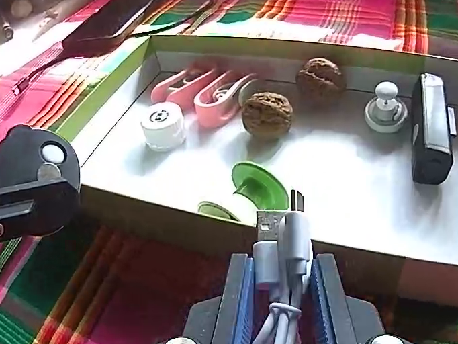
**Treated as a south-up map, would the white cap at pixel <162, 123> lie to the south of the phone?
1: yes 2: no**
2: no

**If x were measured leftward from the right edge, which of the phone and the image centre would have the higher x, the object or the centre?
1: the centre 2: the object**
2: the object

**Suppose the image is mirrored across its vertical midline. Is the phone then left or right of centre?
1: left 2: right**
2: right

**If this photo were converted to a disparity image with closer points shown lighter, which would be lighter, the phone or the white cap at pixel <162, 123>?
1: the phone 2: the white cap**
2: the white cap

